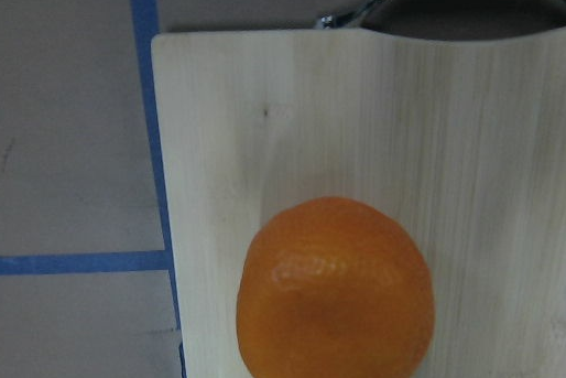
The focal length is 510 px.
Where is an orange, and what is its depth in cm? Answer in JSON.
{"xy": [336, 293], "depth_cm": 14.8}
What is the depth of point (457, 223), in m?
0.20
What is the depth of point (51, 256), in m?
0.22
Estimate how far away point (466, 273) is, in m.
0.20
